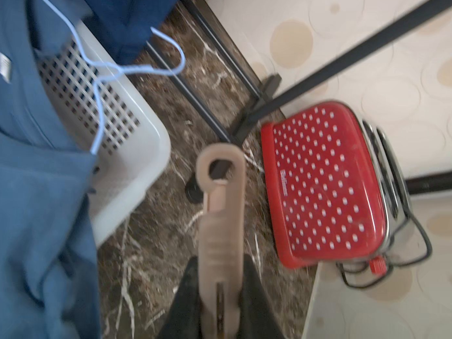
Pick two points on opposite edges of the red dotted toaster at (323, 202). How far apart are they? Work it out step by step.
Physical size ≈ 24.4 cm
Edge pixels: (272, 223), (400, 171)
Size in pixels = √((400 − 272)² + (223 − 171)²) = 138 px
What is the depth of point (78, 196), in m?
0.155
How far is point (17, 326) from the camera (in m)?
0.116
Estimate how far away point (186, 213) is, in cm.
33.5
